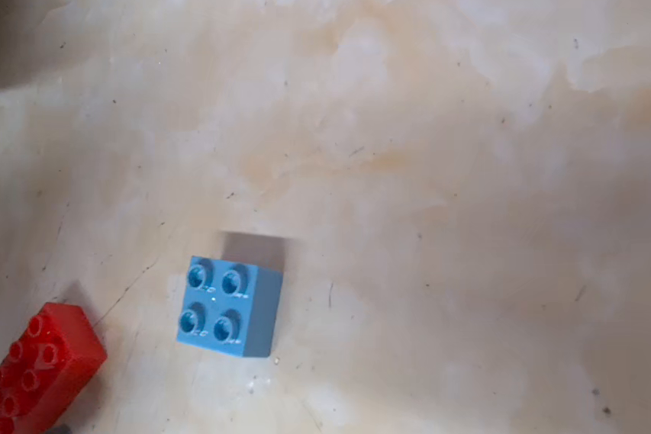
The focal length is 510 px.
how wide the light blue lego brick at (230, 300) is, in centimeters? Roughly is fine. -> ~4 cm
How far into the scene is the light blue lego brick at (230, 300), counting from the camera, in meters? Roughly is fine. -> ~0.19 m
